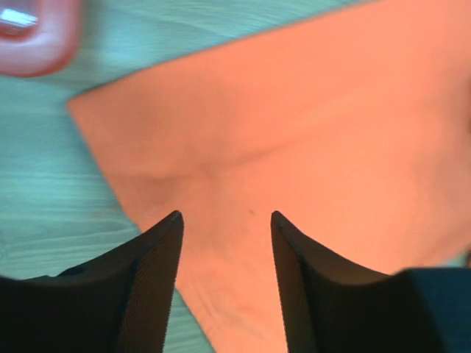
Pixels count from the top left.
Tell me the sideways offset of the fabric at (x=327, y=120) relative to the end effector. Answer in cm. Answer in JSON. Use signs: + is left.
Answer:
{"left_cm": -8.6}
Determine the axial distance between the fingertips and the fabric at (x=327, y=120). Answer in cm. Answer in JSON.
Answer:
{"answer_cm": 12.0}
